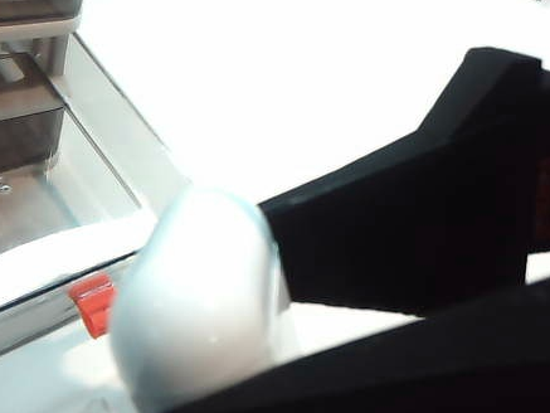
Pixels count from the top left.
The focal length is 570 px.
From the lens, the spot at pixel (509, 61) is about 4 in away.
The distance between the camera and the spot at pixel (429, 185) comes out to 4 in.
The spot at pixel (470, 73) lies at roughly 5 in from the camera.
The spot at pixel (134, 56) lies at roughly 18 in from the camera.
